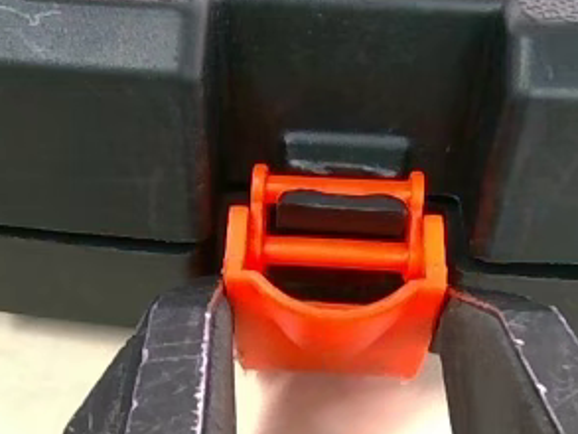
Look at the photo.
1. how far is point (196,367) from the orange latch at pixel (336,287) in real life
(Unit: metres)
About 0.034 metres
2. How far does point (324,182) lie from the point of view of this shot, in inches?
About 4.0 inches
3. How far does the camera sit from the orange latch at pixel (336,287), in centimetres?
About 10.5 centimetres
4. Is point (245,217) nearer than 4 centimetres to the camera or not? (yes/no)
No
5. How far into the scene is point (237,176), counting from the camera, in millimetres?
About 109 millimetres
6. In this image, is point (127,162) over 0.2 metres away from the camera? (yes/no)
No
